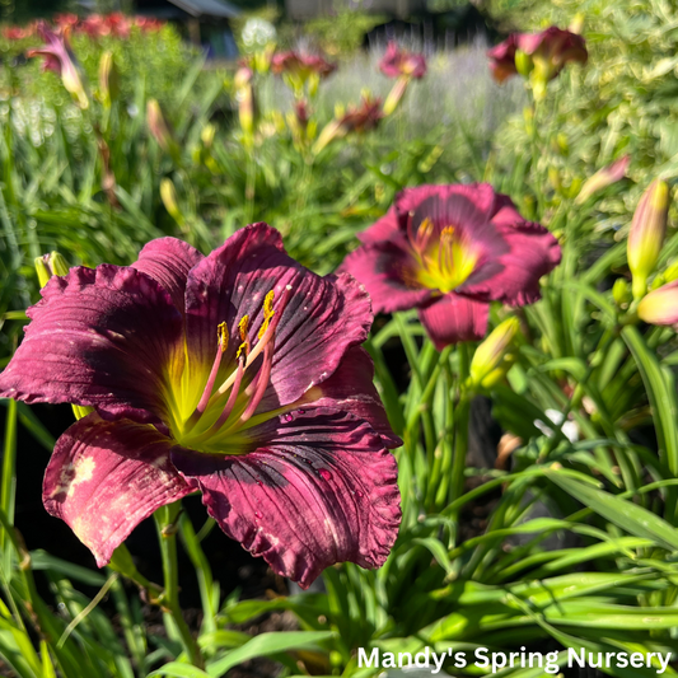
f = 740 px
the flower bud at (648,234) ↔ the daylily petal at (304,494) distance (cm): 23
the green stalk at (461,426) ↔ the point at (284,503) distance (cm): 18
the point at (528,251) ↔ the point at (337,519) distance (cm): 22
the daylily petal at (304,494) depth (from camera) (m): 0.27
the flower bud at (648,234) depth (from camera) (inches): 15
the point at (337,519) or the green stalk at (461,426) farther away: green stalk at (461,426)
